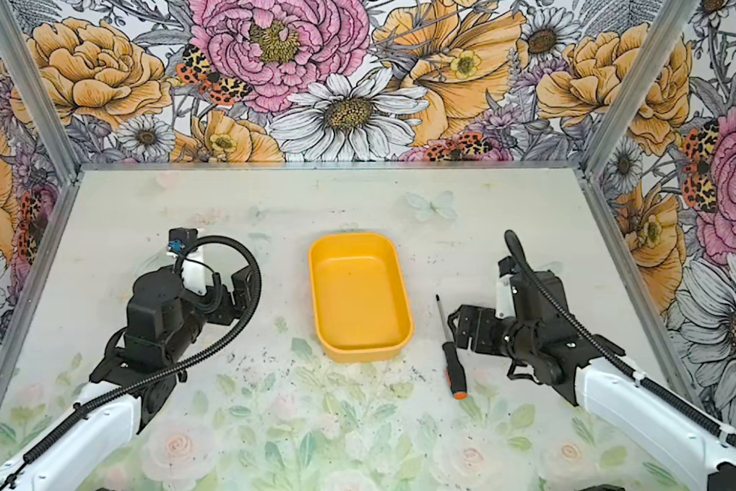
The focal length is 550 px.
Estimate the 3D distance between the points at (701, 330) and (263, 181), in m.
0.87
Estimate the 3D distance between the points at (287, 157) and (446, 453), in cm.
70.5
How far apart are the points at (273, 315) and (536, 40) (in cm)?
71.6
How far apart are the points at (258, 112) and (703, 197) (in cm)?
83.6
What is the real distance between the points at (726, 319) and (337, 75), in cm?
79.2
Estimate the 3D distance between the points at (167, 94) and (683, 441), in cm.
101.0
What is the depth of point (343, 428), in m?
0.87
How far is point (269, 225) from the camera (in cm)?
114.4
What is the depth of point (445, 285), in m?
1.05
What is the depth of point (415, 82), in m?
1.12
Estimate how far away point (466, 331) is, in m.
0.82
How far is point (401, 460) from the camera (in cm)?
84.0
